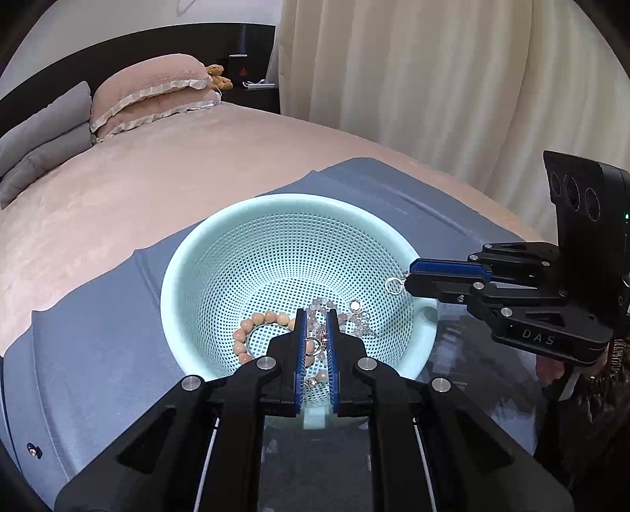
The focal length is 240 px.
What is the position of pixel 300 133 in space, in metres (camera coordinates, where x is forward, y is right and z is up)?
(0.673, -0.041, 0.372)

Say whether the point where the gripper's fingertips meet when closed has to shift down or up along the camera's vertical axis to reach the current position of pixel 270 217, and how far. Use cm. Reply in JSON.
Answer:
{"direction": "up", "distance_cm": 7.3}

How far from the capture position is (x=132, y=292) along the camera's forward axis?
0.218m

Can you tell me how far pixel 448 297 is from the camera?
0.136m

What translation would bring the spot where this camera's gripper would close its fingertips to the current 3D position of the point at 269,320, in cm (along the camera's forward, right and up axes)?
(9.1, -4.2, -2.6)

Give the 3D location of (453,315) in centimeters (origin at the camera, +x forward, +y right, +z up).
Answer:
(25.0, 16.8, -7.2)

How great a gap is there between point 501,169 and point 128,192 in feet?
4.161

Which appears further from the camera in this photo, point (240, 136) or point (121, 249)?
point (240, 136)

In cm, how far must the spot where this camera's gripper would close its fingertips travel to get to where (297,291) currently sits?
12.7

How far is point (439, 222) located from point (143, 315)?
0.447 meters

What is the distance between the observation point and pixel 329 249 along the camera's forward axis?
0.268 meters

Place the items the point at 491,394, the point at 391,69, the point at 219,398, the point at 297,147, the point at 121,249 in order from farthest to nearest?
the point at 391,69, the point at 297,147, the point at 121,249, the point at 491,394, the point at 219,398

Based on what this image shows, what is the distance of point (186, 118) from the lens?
2.625 ft

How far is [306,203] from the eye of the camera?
24.7cm

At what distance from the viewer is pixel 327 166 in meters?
0.492

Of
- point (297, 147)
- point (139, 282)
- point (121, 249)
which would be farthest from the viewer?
point (297, 147)

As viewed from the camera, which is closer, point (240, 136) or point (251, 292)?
point (251, 292)

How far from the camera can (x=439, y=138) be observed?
0.896 metres

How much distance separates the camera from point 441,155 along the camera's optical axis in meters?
0.935

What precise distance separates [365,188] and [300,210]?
21.5cm

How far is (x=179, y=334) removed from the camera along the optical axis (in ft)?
0.432

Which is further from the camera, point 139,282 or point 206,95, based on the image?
point 206,95

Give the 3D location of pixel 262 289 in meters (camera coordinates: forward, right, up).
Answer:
(0.250, -0.054, -0.036)

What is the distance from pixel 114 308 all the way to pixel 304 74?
1.526 meters

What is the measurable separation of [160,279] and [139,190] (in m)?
0.264

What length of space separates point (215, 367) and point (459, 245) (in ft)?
1.217

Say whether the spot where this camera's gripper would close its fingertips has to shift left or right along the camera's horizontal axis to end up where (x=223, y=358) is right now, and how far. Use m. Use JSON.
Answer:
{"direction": "left", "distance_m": 0.075}
